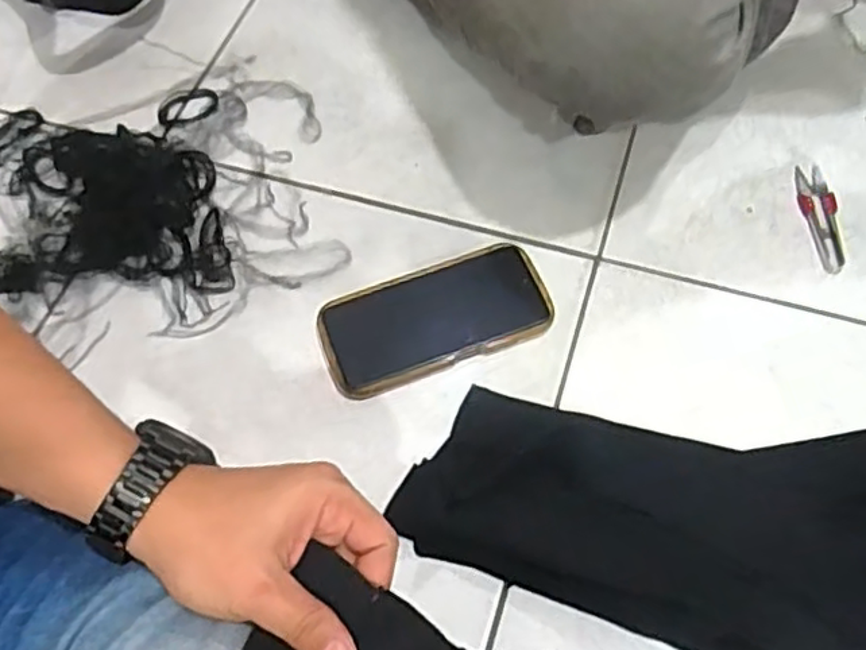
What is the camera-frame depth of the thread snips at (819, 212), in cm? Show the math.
Edge pixels: (797, 165), (839, 272)
Actual span across the view: about 9.1 cm
Span in the image = sqrt((839 - 797)^2 + (272 - 165)^2) = 115 px
Focal length: about 760 px
Depth = focal length * actual span / span in the image = 760 * 9.1 / 115 = 60.1 cm
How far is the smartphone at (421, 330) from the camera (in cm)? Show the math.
Edge pixels: (325, 359), (542, 280)
Actual span across the view: about 17.3 cm
Span in the image = sqrt((542 - 325)^2 + (359 - 280)^2) = 231 px
Depth = focal length * actual span / span in the image = 760 * 17.3 / 231 = 56.9 cm
